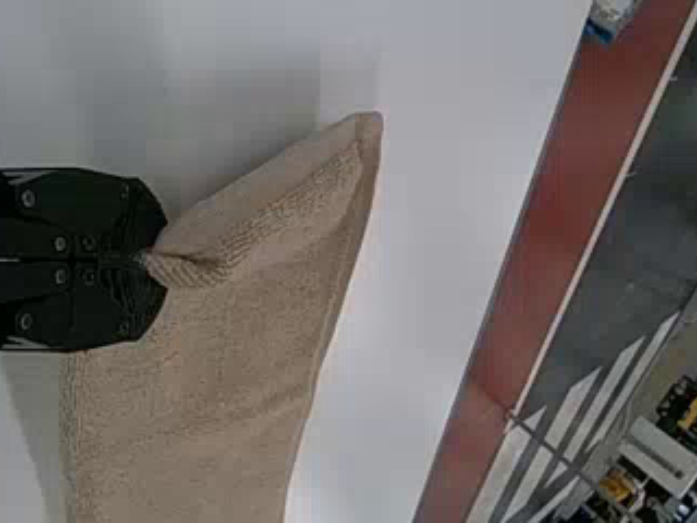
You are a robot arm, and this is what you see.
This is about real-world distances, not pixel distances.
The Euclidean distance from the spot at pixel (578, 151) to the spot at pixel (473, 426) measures 1.75 metres.
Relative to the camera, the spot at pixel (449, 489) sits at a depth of 3.30 metres.
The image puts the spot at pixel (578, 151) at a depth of 2.25 metres.
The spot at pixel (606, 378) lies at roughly 4.55 metres from the camera.
